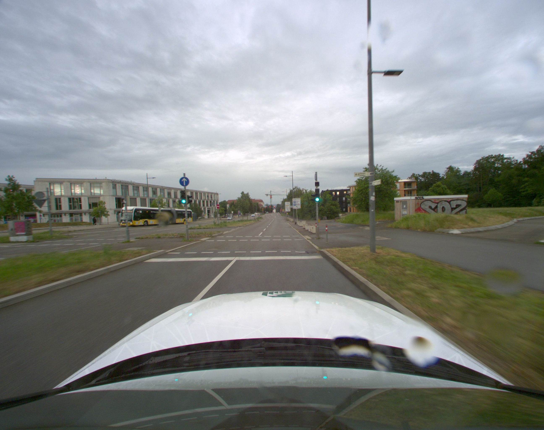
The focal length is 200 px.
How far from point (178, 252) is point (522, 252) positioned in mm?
11933

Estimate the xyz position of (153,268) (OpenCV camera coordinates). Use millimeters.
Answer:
(-3608, 1605, 6016)

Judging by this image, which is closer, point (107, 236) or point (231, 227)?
point (107, 236)

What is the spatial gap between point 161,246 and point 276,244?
226 inches

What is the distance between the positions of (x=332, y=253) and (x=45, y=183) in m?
78.7

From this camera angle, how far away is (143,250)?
8192 millimetres

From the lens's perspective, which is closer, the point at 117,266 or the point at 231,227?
the point at 117,266

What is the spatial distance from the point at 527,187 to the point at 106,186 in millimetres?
142938

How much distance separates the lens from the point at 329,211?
149 ft

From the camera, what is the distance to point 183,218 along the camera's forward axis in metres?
46.9

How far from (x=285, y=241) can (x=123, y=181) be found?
71.9 meters

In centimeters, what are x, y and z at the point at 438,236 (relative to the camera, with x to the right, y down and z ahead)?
(867, 117, 1084)

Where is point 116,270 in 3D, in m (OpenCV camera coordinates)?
(-4.55, 1.60, 5.79)

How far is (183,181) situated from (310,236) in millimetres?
8956

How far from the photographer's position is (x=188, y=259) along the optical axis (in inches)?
281

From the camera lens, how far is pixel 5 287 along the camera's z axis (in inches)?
161

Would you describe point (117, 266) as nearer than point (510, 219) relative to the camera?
Yes

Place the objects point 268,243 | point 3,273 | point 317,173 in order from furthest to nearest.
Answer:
1. point 317,173
2. point 268,243
3. point 3,273

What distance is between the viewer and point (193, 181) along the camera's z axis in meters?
12.6

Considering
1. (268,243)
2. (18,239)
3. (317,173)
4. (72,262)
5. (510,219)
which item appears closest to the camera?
(72,262)

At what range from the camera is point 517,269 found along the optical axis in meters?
4.72

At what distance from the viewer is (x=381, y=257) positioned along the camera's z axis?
6349 mm

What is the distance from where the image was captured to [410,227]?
15.5 m
